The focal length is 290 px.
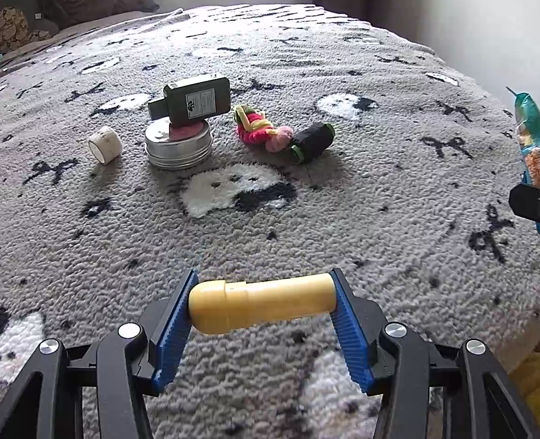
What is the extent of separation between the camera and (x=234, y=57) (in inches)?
18.03

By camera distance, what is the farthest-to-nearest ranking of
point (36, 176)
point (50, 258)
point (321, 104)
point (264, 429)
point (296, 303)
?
point (321, 104), point (36, 176), point (50, 258), point (264, 429), point (296, 303)

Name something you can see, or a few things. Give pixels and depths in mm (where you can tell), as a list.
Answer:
- black thread spool [312, 141]
- bed [356, 43]: 573 mm
- yellow tube [260, 304]: 100 mm
- small white cap [106, 143]: 241 mm
- dark green bottle [194, 103]: 250 mm
- round metal tin [178, 143]: 239 mm

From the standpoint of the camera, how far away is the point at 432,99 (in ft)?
1.314

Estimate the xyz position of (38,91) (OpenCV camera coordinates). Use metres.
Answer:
(-0.489, -0.261, 0.408)

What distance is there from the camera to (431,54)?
0.618 metres

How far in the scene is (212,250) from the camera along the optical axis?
0.197 metres

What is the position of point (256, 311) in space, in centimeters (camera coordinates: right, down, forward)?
(-0.5, 3.3, 9.9)

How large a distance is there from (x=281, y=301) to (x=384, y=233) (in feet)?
0.461

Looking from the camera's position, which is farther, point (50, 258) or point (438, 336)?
point (50, 258)

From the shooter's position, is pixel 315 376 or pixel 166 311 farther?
pixel 315 376

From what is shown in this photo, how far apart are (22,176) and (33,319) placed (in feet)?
0.683

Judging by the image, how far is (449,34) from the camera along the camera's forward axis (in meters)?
1.048

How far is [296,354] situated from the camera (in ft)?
0.492

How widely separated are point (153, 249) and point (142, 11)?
1517 mm

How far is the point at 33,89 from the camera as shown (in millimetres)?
421

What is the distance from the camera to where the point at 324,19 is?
0.804m

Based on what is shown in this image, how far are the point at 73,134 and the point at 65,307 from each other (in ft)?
0.841
